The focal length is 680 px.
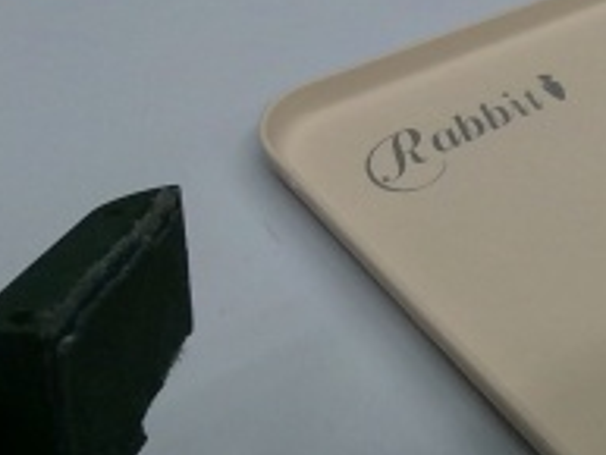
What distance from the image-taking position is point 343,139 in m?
0.26

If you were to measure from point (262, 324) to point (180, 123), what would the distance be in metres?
0.12

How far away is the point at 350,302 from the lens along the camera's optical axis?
0.692 ft

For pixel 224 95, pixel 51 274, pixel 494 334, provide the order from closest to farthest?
pixel 51 274 → pixel 494 334 → pixel 224 95

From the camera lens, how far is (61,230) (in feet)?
0.82

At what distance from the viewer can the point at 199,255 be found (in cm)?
23.3

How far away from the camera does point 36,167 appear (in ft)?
0.91

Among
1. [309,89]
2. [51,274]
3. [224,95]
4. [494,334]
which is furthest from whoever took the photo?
[224,95]

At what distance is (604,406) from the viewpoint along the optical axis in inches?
6.73

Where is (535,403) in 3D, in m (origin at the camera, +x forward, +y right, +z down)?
(0.174, 0.061, 0.046)

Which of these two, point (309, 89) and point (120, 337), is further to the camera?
point (309, 89)

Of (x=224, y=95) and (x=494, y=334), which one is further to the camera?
(x=224, y=95)

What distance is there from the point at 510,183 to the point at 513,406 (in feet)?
0.31

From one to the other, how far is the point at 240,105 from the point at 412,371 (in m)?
0.15

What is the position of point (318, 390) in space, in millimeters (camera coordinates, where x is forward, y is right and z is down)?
(190, 5, 44)

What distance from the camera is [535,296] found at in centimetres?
20.0

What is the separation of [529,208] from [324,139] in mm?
83

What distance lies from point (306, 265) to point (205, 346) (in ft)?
0.14

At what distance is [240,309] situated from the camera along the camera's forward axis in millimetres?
215

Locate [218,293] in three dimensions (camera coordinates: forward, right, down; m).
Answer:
(0.220, -0.025, 0.020)

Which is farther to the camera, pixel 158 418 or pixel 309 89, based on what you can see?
pixel 309 89

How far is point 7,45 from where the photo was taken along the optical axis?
35.1cm

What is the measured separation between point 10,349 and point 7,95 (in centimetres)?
27.8
